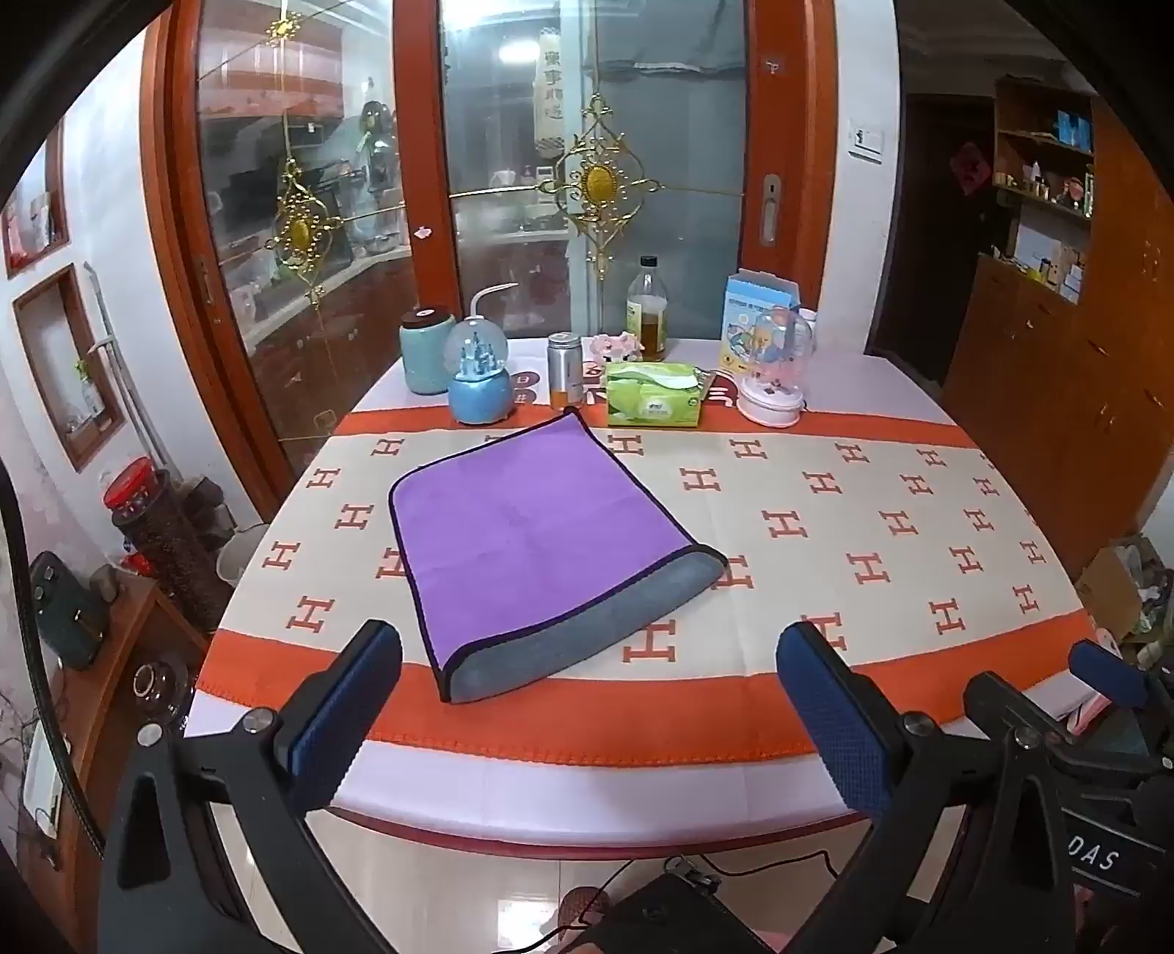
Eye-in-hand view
Input: If the pink dome toy tows the snow globe behind it, which way is the pair heading in the image, right or left?
Output: right
Input: Mirror this picture across its horizontal midline: is the pink dome toy now left or right of centre?
Output: right
